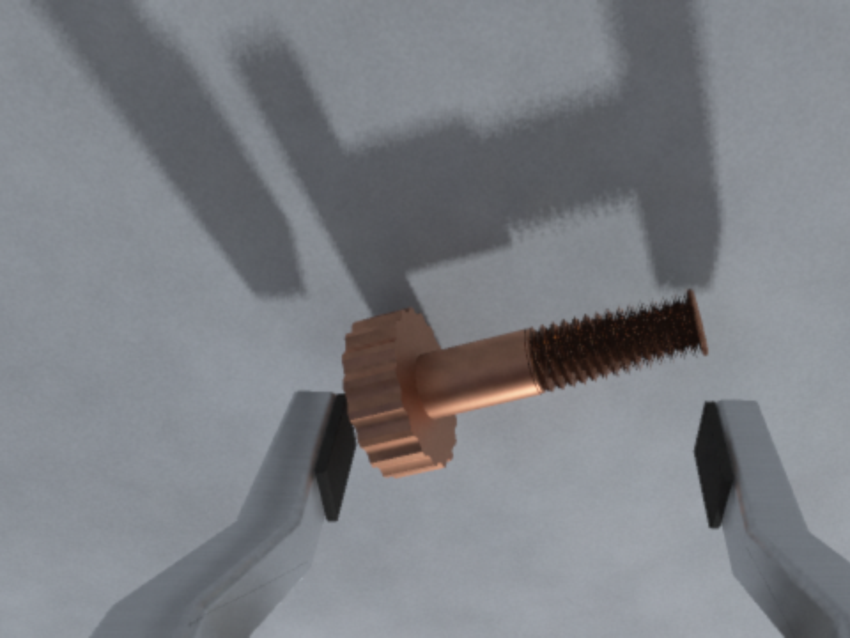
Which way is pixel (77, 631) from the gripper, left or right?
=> Relative to the end effector, pixel (77, 631) falls on the left.
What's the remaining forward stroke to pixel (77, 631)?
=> Along the tool axis, pixel (77, 631) sits beyond the tool tip by 10 mm.
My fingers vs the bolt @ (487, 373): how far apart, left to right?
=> Relative to the jaws, the side-to-side position of the bolt @ (487, 373) is 6 mm to the left.
